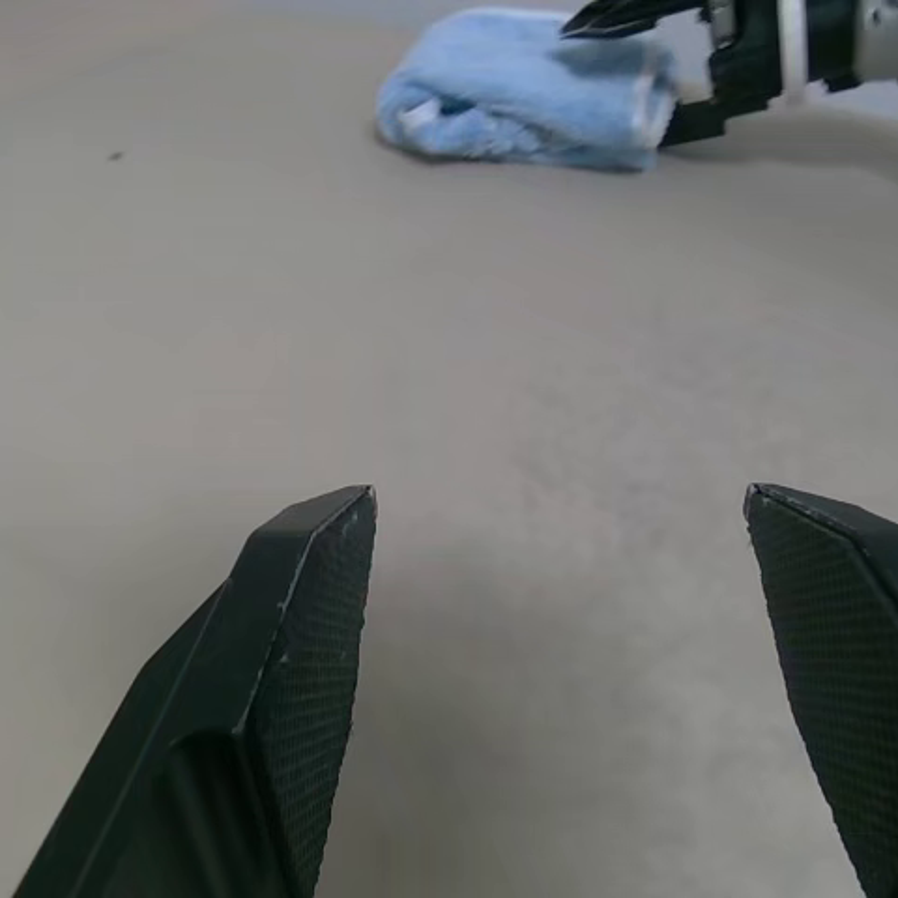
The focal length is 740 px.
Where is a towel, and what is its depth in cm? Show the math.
Position in the image: (521, 83)
Endpoints: (388, 78), (678, 97)
Apparent size = √((678 - 388)² + (97 - 78)²) = 291 px
Physical size ≈ 14.6 cm
Distance = focal length × physical size / apparent size = 740 × 14.6 / 291 = 37.1 cm
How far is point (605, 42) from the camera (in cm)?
36.8
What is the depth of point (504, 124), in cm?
36.7
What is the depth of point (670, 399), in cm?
24.5
